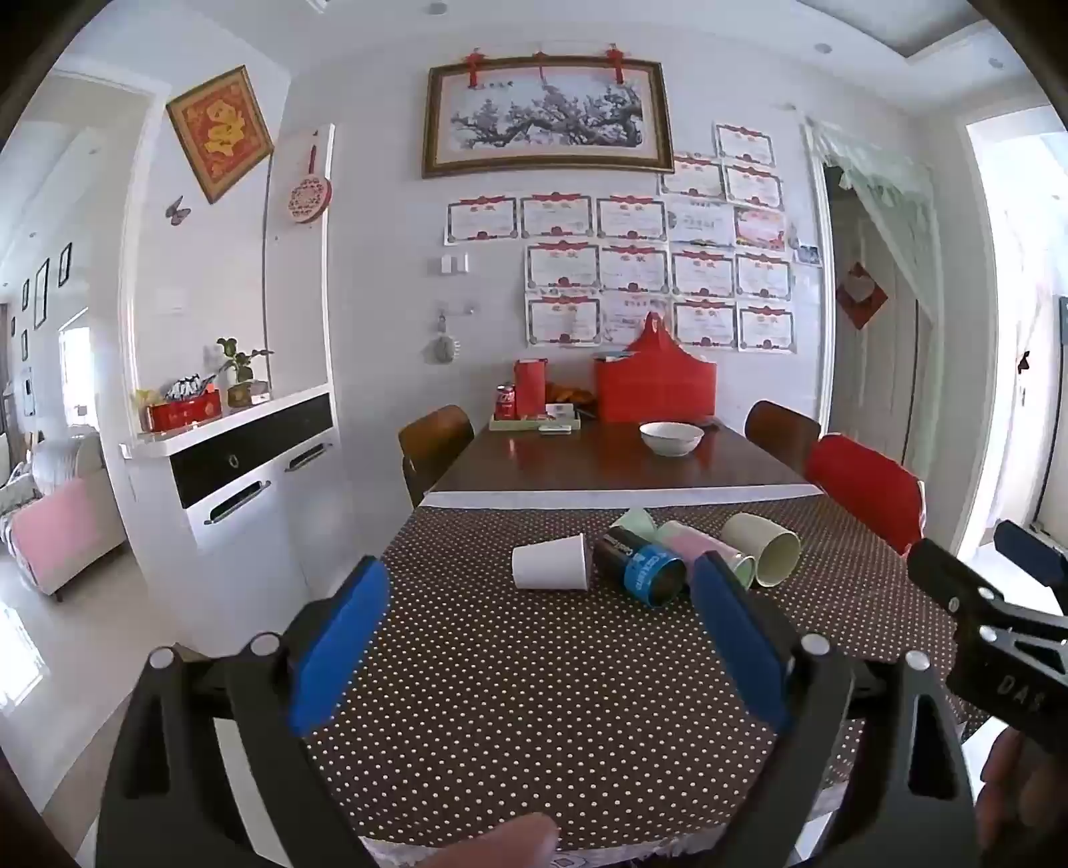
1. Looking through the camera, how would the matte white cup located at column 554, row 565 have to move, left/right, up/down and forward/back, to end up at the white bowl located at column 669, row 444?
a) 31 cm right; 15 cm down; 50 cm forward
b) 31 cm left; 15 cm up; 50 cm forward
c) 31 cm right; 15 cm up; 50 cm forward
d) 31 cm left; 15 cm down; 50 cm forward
c
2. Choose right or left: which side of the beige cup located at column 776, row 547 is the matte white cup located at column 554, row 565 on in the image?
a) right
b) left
b
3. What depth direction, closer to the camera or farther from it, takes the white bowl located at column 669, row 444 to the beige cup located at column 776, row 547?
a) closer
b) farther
a
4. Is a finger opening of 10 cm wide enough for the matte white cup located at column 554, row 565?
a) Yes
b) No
a
